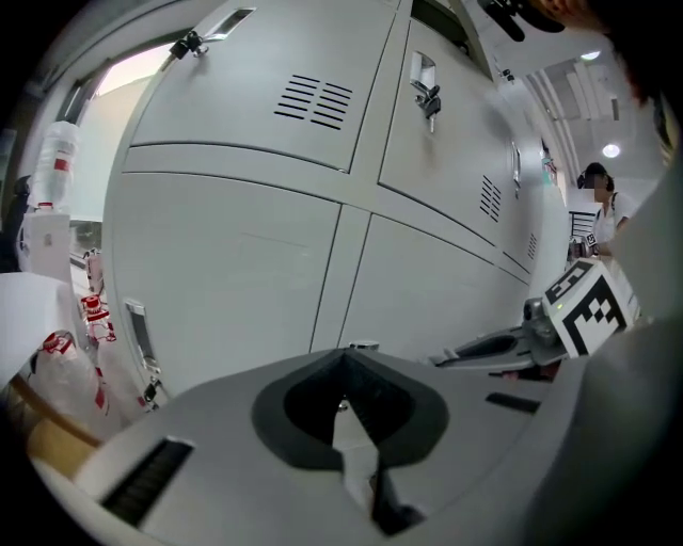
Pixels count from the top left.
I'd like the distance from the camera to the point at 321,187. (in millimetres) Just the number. 135
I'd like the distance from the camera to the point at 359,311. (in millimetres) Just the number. 174
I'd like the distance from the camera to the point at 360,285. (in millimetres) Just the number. 167
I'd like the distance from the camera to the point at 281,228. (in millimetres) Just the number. 135
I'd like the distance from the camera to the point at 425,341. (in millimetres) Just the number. 217
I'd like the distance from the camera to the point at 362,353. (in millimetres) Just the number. 98
